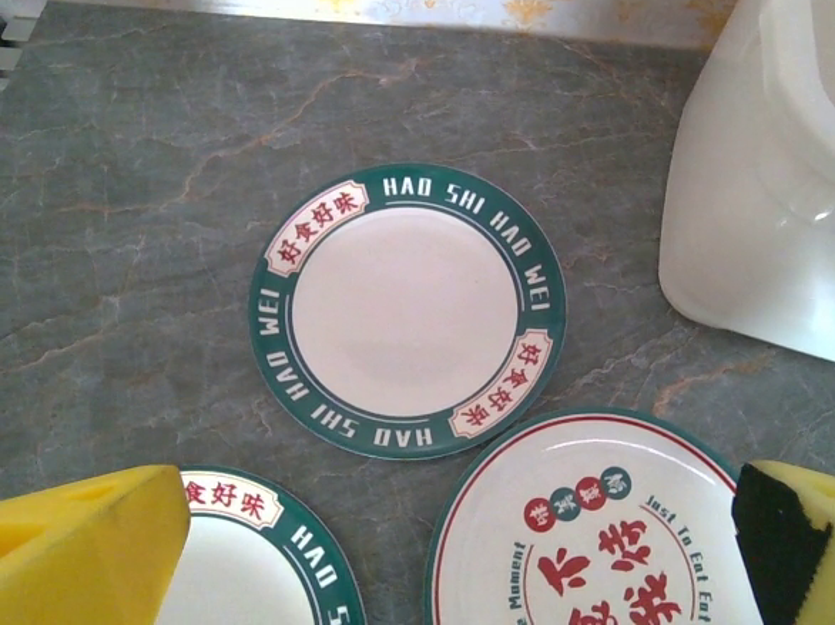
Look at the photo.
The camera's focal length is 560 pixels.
the teal-rimmed plate seen at [409, 301] lateral position vs fingertips - left by 2.8 cm
axial distance tip to the teal-rimmed plate seen at [409, 301] - 22.7 cm
